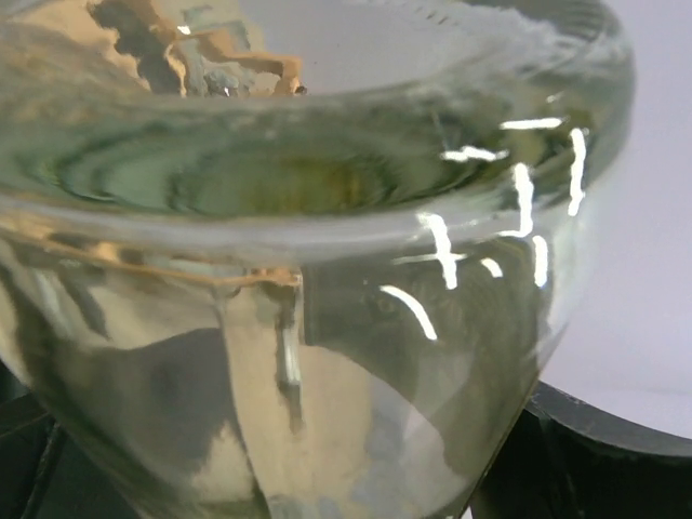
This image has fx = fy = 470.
**how far past the point at (678, 444) is the point at (659, 359), depth-wise
(a) 32.5 in (b) 19.5 in**
a

**how far past the point at (674, 50) is the point at (675, 317), depth-wise
(a) 35.6 in (b) 19.3 in (c) 10.5 in (d) 5.7 in**
c

**how far past the point at (519, 486) is the point at (601, 394), depth-wise
(a) 36.0 in (b) 76.5 in**
a

**Where along the depth axis is the point at (20, 434), counting from the camera?
(a) 8.4 in (b) 2.7 in (c) 1.5 in (d) 4.7 in**
b

**How far apart are the point at (659, 359) and the point at (674, 50) in real space, point to point?
(a) 23.5 in (b) 42.5 in**
a

